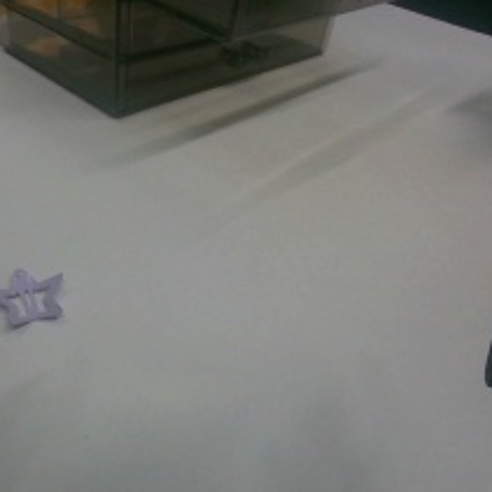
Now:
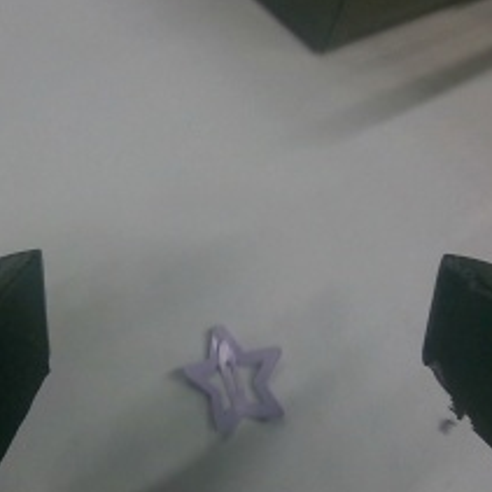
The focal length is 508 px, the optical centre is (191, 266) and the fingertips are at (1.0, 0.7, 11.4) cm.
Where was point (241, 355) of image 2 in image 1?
[35, 284]
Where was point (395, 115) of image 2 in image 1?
[170, 148]
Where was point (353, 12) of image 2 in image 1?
[132, 88]
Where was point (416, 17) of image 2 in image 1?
[192, 94]
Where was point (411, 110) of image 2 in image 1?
[181, 146]
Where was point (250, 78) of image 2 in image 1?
[61, 136]
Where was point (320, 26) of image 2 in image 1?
[111, 100]
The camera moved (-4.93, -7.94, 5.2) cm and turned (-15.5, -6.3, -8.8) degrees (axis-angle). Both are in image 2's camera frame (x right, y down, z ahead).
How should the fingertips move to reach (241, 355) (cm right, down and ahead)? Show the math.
In image 1: (35, 284)
Lens distortion: small
Without the rotation = (35, 284) rotated by (15.5, 6.3, 8.8) degrees = (100, 126)
Parallax in y = 126 − 355 = -229 px
Pixels from centre = 126 − 266 = -140 px
Depth = (focal length × move down − pixels from centre × move ahead) / parallax = (508 × (-7.94) − (-140) × 5.2) / (-229) = (-4033.52 − (-728)) / (-229) = -3305.52 / (-229) = 14.4 cm
Right of the camera = (x − centre x) × depth / focal length = (241 − 191) × 14.4 / 508 = 1.4 cm
Down from the camera = (y − centre y) × depth / focal length = (355 − 266) × 14.4 / 508 = 2.5 cm
Offset = (right, down, depth) − fingertips = (1.4, 2.5, 14.4) − (1.0, 0.7, 11.4) = (0.4, 1.8, 3.0) cm
Between the fingers? no
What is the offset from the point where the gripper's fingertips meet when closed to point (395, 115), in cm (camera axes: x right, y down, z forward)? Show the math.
In image 1: (170, 148)
Lens distortion: small
Without the rotation = (170, 148) rotated by (15.5, 6.3, 8.8) degrees = (259, -9)
Parallax in x = 259 − 395 = -136 px
Pixels from centre = 259 − 191 = 68 px
Depth = (focal length × move right − pixels from centre × move ahead) / parallax = (508 × (-4.93) − 68 × 5.2) / (-136) = (-2504.44 − 353.6) / (-136) = -2858.04 / (-136) = 21.0 cm
Right of the camera = (x − centre x) × depth / focal length = (395 − 191) × 21.0 / 508 = 8.4 cm
Down from the camera = (y − centre y) × depth / focal length = (115 − 266) × 21.0 / 508 = -6.2 cm
Offset = (right, down, depth) − fingertips = (8.4, -6.2, 21.0) − (1.0, 0.7, 11.4) = (7.4, -6.9, 9.6) cm
Between the fingers? no
